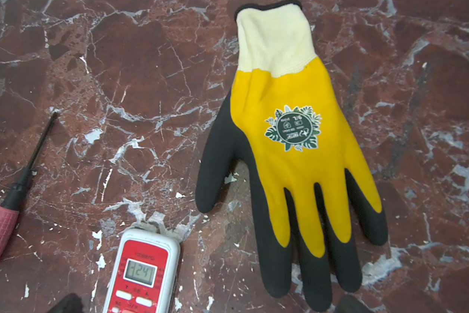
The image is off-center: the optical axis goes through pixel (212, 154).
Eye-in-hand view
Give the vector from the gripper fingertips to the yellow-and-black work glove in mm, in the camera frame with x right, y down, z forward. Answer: (71, -56, 105)
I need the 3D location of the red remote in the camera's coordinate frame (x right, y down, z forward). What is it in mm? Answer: (-59, 112, 206)
